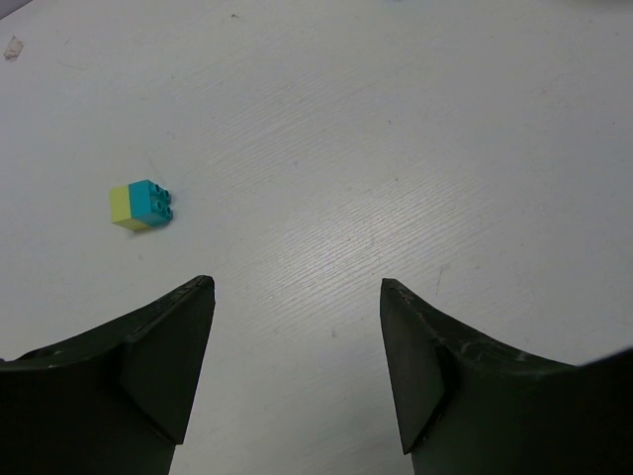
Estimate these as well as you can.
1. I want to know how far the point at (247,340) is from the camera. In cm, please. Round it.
32 cm or so.
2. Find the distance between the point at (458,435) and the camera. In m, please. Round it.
Close to 0.07 m.
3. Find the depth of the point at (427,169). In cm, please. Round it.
It's about 33 cm away.
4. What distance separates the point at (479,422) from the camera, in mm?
I'd say 62 mm.
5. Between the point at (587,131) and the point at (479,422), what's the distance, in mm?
Estimated: 337 mm.
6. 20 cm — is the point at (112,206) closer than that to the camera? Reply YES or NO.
NO.
